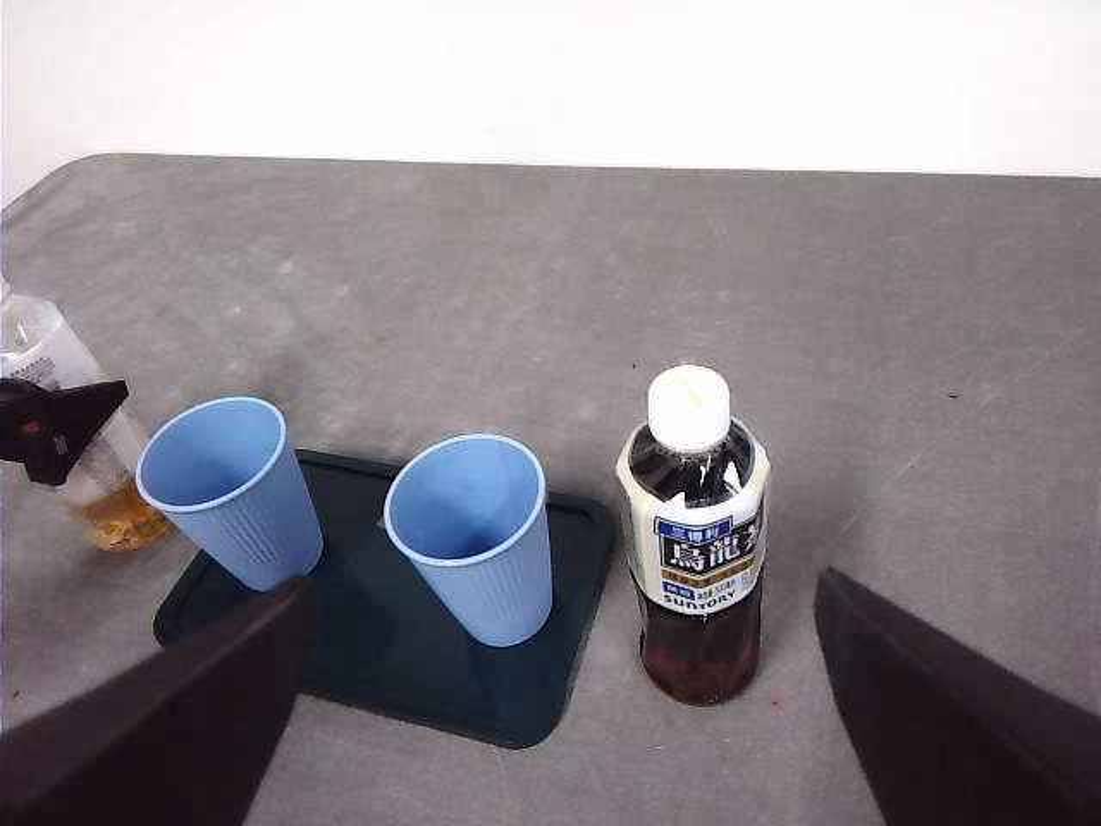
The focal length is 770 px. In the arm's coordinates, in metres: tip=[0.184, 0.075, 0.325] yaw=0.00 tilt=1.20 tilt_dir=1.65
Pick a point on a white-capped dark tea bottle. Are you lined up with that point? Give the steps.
White-capped dark tea bottle: pixel (692, 542)
Going straight down, the gripper lands: below the picture
Error right in the picture ≈ 0.023 m
Error up in the picture ≈ 0.119 m
Picture right, in the arm's axes = (cos(yaw), sin(yaw)) = (cos(0.00), sin(0.00)) = (1.000, 0.000)
Picture up, in the arm's axes = (-sin(yaw), cos(yaw)) = (0.000, 1.000)
Move = error right · picture right + error up · picture up = 0.023 · (1.000, 0.000) + 0.119 · (0.000, 1.000) = (0.023, 0.119) m
New position = tip + move = (0.184, 0.075) + (0.023, 0.119) = (0.207, 0.194) m
Length of the move = √(0.023² + 0.119²) = 0.121 m
Lined up (within 0.02 m)? 0.121 ≥ 0.02, so no
